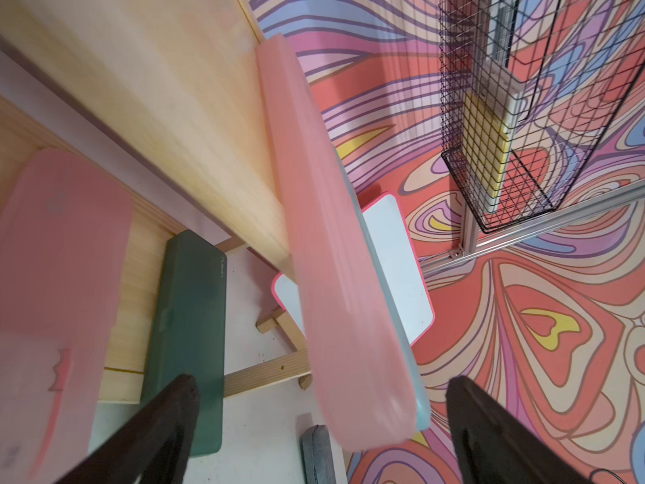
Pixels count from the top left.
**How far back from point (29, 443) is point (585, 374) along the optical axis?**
Roughly 40.8 cm

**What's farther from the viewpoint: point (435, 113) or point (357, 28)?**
Point (435, 113)

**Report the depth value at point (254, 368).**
Roughly 26.8 cm

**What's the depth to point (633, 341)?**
Roughly 54.6 cm

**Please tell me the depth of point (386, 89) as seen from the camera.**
Roughly 37.5 cm

